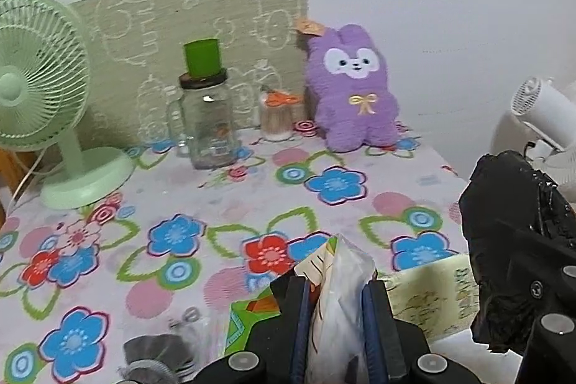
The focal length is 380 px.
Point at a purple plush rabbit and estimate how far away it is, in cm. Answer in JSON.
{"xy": [347, 71], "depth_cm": 57.6}
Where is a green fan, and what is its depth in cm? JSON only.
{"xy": [19, 57], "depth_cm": 31.2}
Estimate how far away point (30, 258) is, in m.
0.378
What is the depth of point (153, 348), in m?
0.255
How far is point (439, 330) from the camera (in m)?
0.276
